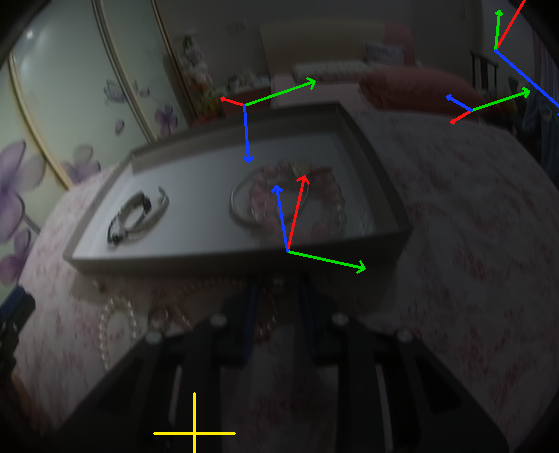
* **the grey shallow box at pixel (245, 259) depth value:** 12 centimeters
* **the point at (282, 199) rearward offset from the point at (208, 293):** 4 centimeters
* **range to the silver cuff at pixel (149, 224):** 18 centimeters
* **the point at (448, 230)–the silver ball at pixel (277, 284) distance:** 13 centimeters
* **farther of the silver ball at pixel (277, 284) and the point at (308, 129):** the point at (308, 129)
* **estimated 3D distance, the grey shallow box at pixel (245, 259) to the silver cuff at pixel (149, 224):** 13 centimeters
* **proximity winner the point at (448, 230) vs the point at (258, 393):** the point at (258, 393)
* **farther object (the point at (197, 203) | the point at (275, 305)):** the point at (197, 203)
